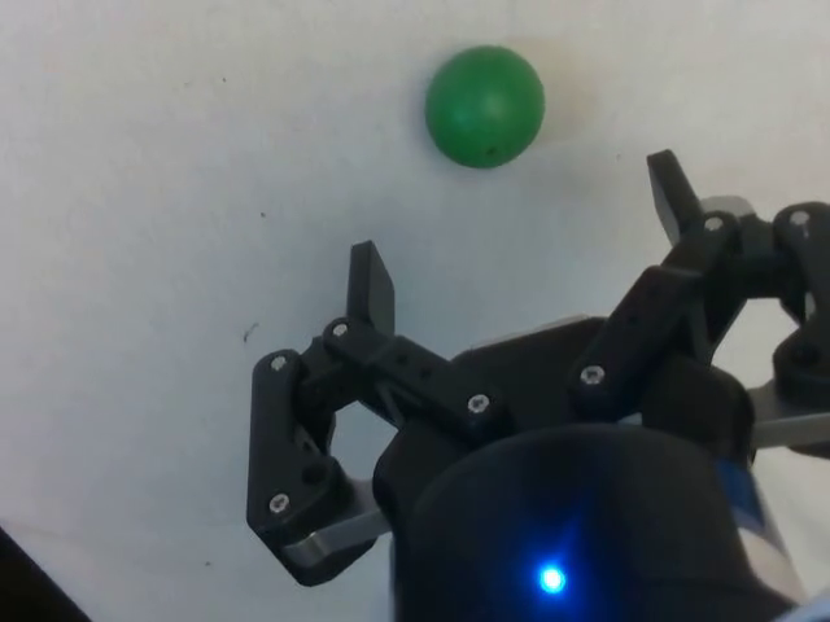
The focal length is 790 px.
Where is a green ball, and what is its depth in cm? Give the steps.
Location: (485, 96)
Edge pixels: (485, 47), (485, 167)
Size in the image = 167 - 47 = 120 px
Actual size ≈ 4.2 cm
Distance = focal length * actual size / size in the image = 790 * 4.2 / 120 = 27.6 cm
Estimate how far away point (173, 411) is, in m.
0.442
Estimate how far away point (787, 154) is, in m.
0.323
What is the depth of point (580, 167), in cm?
33.2
